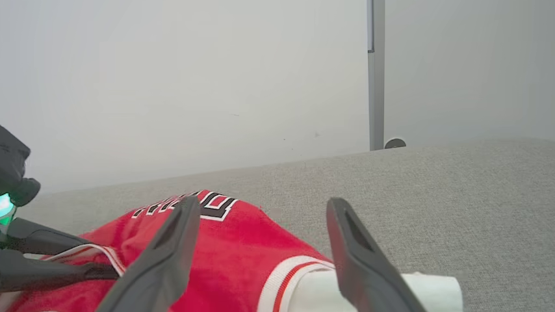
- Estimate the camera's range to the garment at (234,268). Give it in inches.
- 7.6 inches
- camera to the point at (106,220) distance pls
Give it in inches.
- 13.9 inches
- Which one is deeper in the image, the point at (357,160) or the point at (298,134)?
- the point at (298,134)
